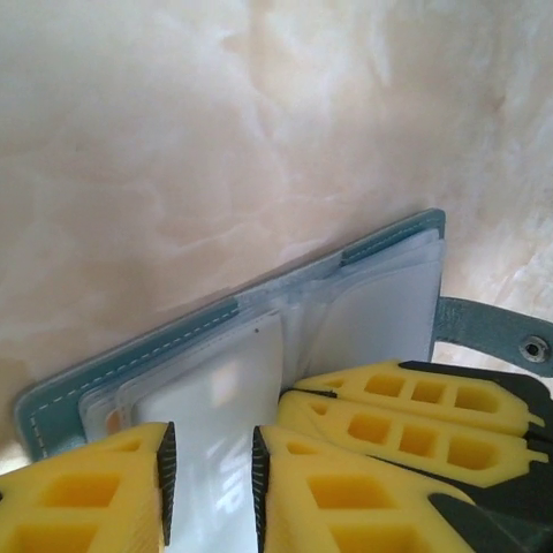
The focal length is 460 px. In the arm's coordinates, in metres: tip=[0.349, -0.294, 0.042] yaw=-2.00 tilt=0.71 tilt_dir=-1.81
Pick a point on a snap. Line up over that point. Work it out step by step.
Snap: pixel (536, 348)
Where the gripper would land: (167, 407)
Error right in the picture ≈ 0.136 m
Error up in the picture ≈ -0.014 m, ignoring height (the point only appears above the landing spot because of the viewpoint)
Picture right, in the arm's axes = (cos(yaw), sin(yaw)) = (cos(-2.00), sin(-2.00)) = (-0.416, -0.909)
Picture up, in the arm's axes = (-sin(yaw), cos(yaw)) = (0.909, -0.416)
Move = error right × picture right + error up × picture up = 0.136 × (-0.416, -0.909) + (-0.014) × (0.909, -0.416) = (-0.069, -0.118) m
Target = tip + move = (0.349, -0.294) + (-0.069, -0.118) = (0.280, -0.412) m
Length of the move = √((-0.069)² + (-0.118)²) = 0.137 m
Lined up already (within 0.02 m)? 0.137 ≥ 0.02, so no
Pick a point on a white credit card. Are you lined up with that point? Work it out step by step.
White credit card: pixel (219, 386)
Where the gripper would land: (167, 407)
Error right in the picture ≈ 0.016 m
Error up in the picture ≈ -0.001 m
Picture right, in the arm's axes = (cos(yaw), sin(yaw)) = (cos(-2.00), sin(-2.00)) = (-0.416, -0.909)
Picture up, in the arm's axes = (-sin(yaw), cos(yaw)) = (0.909, -0.416)
Move = error right × picture right + error up × picture up = 0.016 × (-0.416, -0.909) + (-0.001) × (0.909, -0.416) = (-0.008, -0.014) m
Target = tip + move = (0.349, -0.294) + (-0.008, -0.014) = (0.341, -0.308) m
Length of the move = √((-0.008)² + (-0.014)²) = 0.016 m
Lined up (within 0.02 m)? 0.016 < 0.02, so yes
